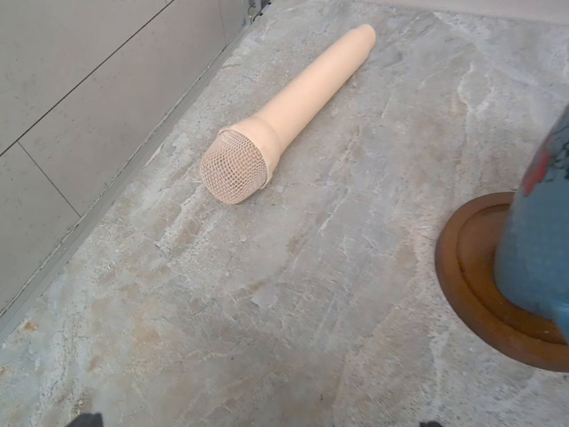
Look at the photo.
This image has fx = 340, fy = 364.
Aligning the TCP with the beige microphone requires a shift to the left.
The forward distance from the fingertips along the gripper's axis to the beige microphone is 0.167 m.
